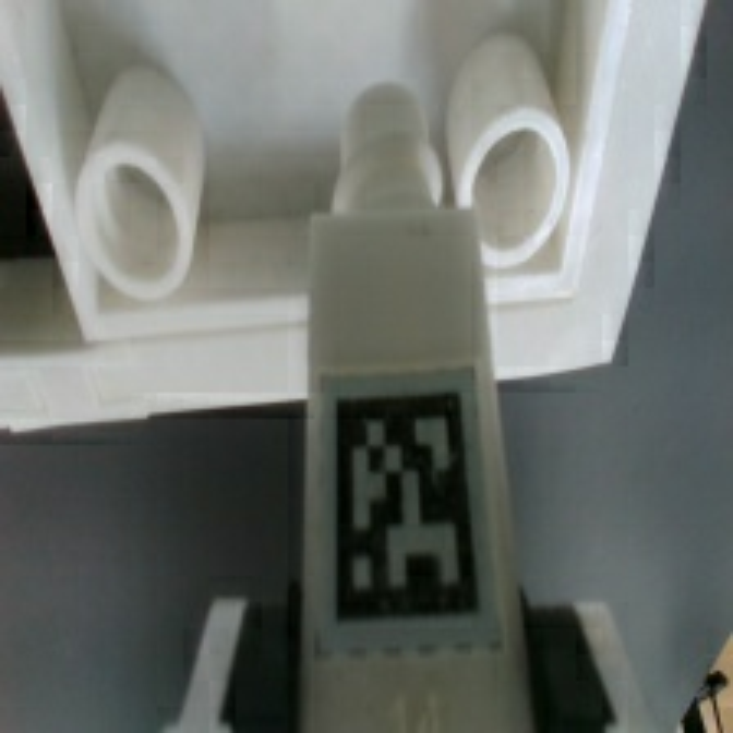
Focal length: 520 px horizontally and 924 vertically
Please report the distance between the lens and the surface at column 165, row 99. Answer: 16.4 centimeters
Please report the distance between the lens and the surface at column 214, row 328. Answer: 17.9 centimeters
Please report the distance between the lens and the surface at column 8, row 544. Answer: 26.8 centimeters
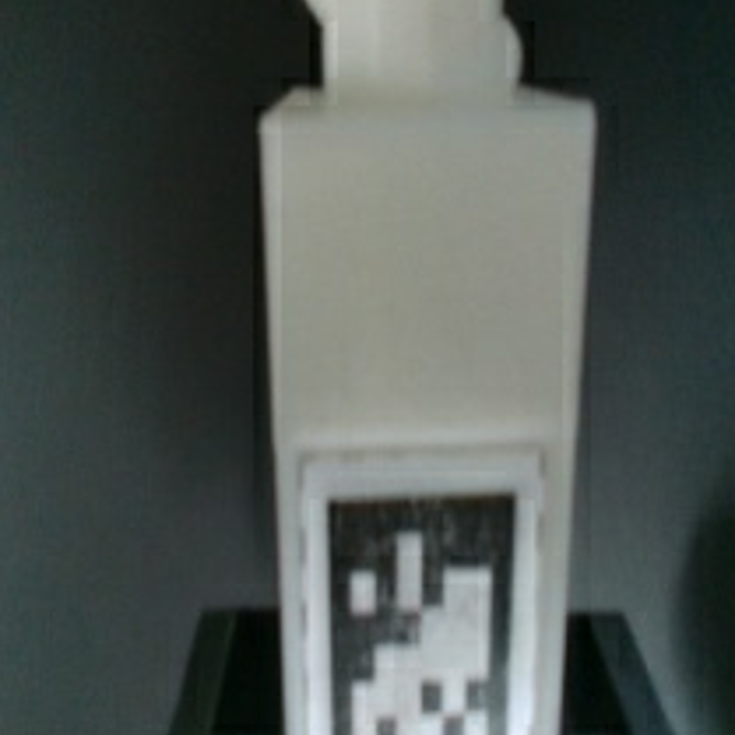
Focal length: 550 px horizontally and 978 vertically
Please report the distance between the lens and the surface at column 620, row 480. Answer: 13.0 centimeters
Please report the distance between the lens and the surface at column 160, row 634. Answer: 13.0 centimeters
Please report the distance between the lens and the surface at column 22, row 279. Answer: 11.7 centimeters
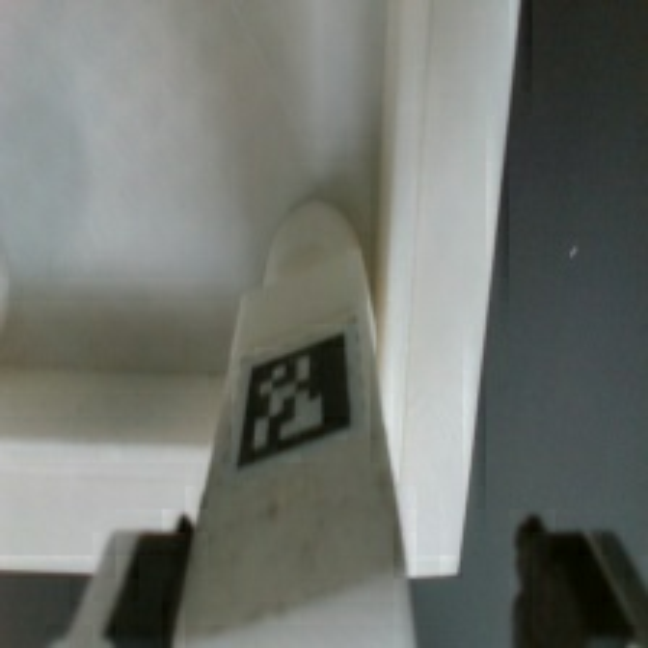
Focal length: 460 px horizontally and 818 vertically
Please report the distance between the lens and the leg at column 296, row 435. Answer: 8.3 centimeters
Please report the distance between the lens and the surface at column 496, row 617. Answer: 19.0 centimeters
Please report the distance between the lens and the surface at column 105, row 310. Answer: 15.2 centimeters
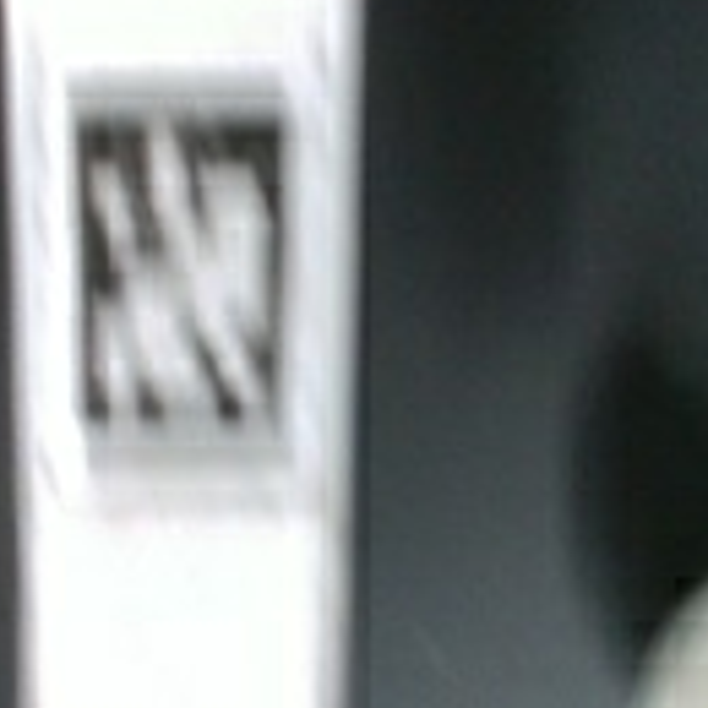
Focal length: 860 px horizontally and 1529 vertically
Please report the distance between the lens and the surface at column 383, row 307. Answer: 11.3 centimeters
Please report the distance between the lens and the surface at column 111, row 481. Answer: 8.6 centimeters
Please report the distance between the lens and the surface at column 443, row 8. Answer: 11.0 centimeters
